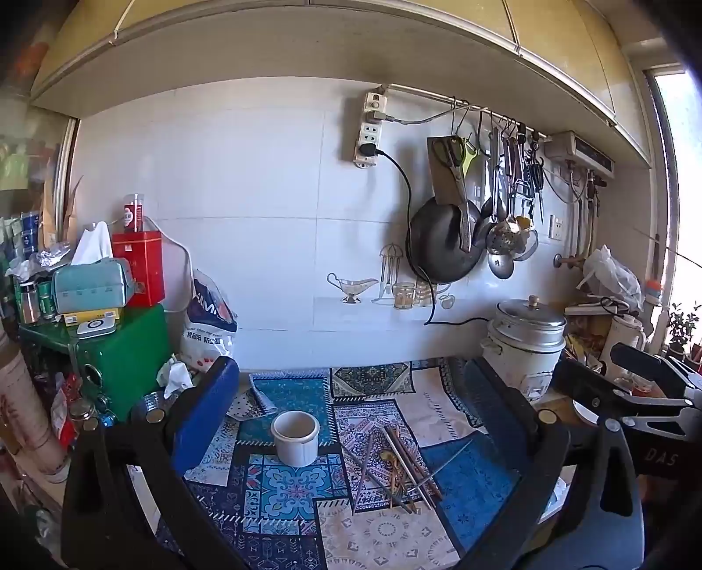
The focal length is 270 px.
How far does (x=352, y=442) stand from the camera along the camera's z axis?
0.528 meters

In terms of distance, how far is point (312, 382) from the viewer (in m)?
0.728

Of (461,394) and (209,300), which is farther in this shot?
(461,394)

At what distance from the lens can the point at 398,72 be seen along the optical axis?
49.4cm

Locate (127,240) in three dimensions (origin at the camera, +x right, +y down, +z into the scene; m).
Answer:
(-0.558, -0.105, 0.491)

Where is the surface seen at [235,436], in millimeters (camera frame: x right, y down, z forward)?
(-262, 348, 495)

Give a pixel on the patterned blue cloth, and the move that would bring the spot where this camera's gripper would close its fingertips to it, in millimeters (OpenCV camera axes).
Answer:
(285, 482), offset (-124, 345, 266)

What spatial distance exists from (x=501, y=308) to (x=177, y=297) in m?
0.905

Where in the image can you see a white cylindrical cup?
(295, 437)

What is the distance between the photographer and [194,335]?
558 mm

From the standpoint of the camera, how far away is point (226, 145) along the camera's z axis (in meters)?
0.566

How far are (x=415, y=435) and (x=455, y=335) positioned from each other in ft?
1.165

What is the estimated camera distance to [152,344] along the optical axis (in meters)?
0.512

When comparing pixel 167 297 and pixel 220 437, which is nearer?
pixel 220 437

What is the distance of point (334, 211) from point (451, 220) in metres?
0.287

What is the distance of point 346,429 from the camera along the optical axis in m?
0.569

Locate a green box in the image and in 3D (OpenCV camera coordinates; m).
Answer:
(127, 351), at (-0.470, 0.144, 0.407)

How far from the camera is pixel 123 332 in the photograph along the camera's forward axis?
0.401m

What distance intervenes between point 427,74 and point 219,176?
0.568 meters

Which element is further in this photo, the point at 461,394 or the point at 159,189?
the point at 461,394
